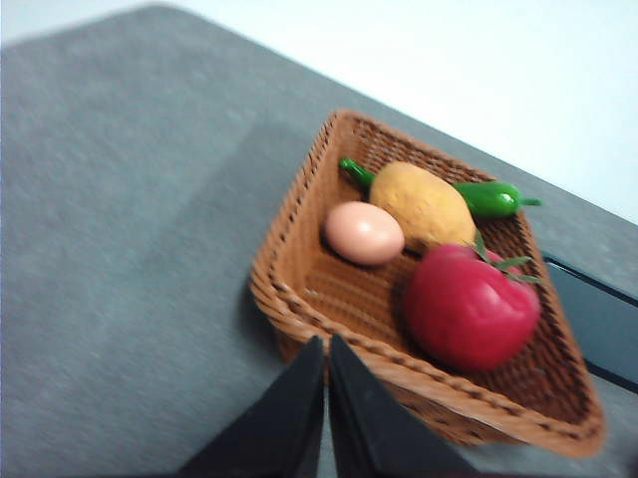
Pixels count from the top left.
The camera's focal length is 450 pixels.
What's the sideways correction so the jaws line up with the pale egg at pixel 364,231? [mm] right 25
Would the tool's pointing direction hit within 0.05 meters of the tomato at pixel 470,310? no
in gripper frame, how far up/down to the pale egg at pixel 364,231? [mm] down 32
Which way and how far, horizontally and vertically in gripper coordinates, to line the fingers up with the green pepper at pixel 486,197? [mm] right 139, down 33
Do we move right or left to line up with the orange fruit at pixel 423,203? right
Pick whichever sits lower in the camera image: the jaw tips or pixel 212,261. the jaw tips
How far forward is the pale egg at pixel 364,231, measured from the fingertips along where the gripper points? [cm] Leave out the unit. 18.7
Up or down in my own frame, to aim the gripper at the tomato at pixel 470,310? down
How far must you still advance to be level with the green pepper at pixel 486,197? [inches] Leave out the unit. 10.9
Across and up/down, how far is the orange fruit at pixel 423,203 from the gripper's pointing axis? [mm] right 72, down 23
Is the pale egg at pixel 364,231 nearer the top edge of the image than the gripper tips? yes
